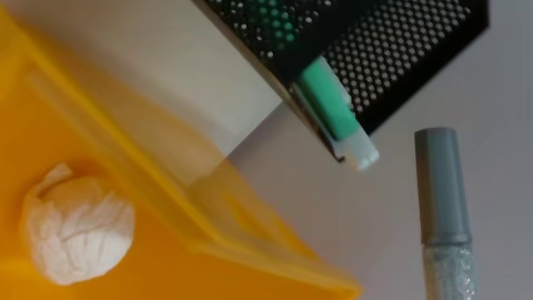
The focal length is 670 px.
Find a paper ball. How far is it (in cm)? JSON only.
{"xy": [76, 225], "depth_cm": 29.8}
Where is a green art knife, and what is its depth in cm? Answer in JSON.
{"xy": [327, 97], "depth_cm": 21.6}
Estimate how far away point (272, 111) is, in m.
0.420
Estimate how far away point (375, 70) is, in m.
0.238
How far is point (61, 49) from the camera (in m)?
0.266
